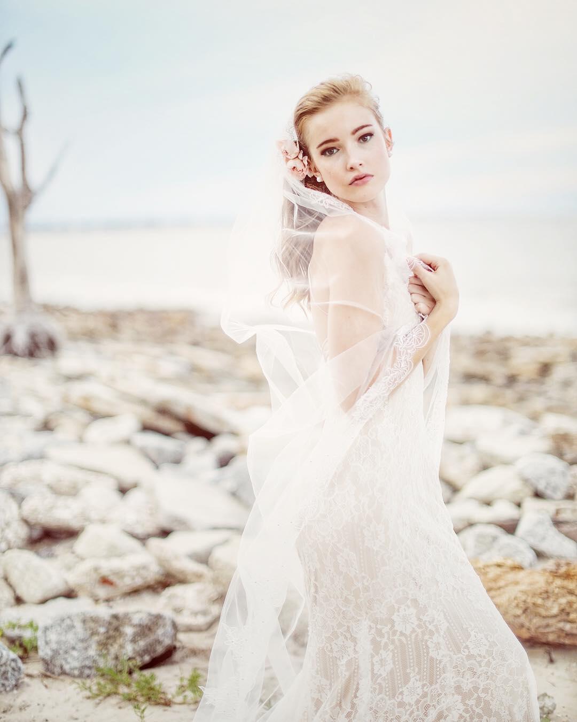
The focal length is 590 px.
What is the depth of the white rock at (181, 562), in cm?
278.5
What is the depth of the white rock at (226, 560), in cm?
270.1
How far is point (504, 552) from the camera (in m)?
2.693
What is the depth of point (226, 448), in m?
4.223
